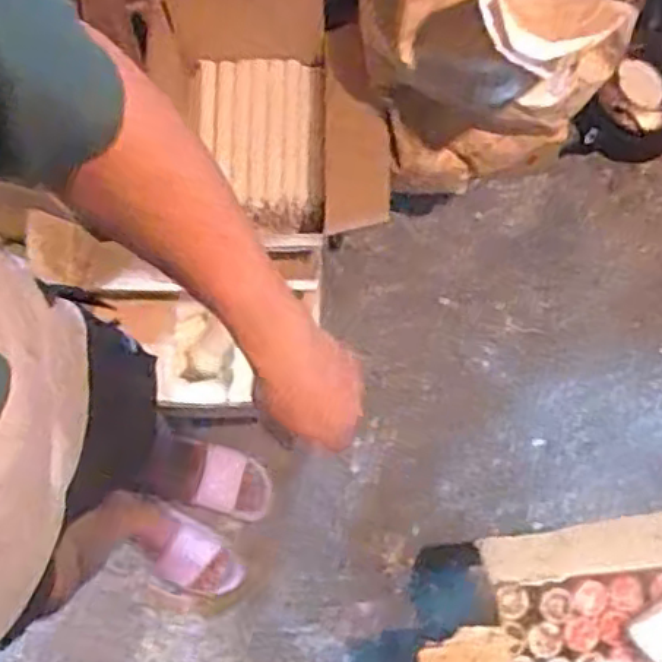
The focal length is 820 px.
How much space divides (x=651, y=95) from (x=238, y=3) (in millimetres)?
779

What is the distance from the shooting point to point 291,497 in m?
1.454

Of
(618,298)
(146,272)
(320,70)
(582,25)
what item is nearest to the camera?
(582,25)

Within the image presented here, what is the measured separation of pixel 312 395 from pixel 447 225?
98.0 centimetres

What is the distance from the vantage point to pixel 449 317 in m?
1.541

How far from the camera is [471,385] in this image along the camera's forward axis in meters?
1.522

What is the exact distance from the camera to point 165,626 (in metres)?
1.431

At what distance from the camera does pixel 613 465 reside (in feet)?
4.775

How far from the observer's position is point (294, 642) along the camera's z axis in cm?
141.7

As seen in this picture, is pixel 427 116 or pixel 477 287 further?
pixel 477 287

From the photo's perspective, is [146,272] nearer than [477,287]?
Yes

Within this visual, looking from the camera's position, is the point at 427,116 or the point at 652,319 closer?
the point at 427,116

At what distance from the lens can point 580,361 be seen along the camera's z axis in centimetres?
151.9

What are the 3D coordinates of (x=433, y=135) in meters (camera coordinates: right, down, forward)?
(0.155, -0.295, 1.237)

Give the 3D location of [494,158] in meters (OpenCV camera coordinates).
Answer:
(0.245, -0.258, 1.223)

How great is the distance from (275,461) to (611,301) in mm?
693

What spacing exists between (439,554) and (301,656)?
0.297 meters

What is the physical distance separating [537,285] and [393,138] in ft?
1.440

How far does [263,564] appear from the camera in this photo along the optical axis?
1.436 metres

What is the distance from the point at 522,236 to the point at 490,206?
82 millimetres

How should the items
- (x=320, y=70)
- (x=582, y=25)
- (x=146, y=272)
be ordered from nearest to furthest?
1. (x=582, y=25)
2. (x=146, y=272)
3. (x=320, y=70)

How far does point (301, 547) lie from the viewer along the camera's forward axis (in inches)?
56.74

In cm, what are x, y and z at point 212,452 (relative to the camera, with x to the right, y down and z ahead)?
(-21.1, 21.7, 146.4)
